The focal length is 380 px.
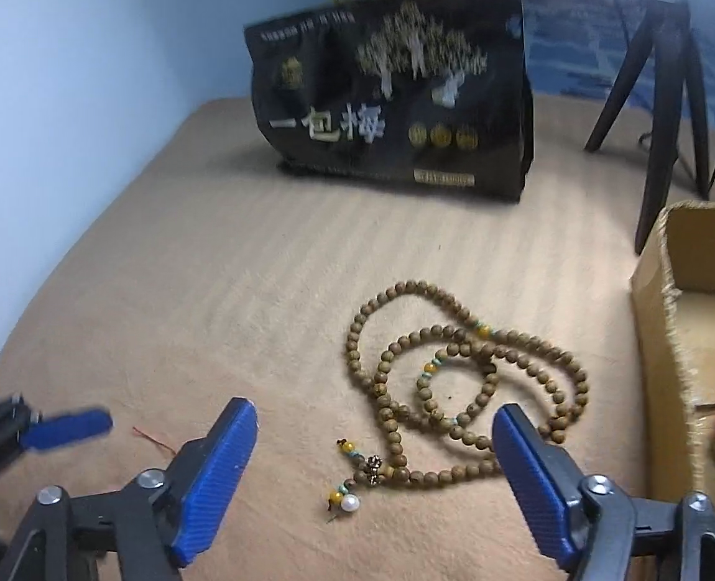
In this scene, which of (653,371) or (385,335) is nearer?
(653,371)

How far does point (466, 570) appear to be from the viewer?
128mm

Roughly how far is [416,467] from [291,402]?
0.257 feet

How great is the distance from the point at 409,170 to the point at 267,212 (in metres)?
0.13

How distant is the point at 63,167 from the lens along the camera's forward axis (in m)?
0.38

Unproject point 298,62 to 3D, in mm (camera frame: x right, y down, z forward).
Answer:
(-50, -191, 277)

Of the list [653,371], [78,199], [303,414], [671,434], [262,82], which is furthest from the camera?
[78,199]

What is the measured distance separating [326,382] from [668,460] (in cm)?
17.6

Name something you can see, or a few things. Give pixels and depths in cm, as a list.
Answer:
- white pearl (349, 502): 15.7 cm
- black printed bag (398, 112): 26.3 cm
- black tripod (664, 117): 16.6 cm
- open cardboard box (671, 304): 11.6 cm

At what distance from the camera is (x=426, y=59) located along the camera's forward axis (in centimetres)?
22.8

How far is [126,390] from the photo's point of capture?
240mm

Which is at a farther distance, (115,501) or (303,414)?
(303,414)

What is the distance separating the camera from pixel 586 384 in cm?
16.3

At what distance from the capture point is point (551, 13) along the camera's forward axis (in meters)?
0.67

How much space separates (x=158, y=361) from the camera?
249 mm

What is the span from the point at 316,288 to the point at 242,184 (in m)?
0.18

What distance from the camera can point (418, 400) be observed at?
0.617 ft

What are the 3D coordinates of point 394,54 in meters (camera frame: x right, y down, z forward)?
(0.025, -0.168, 0.234)
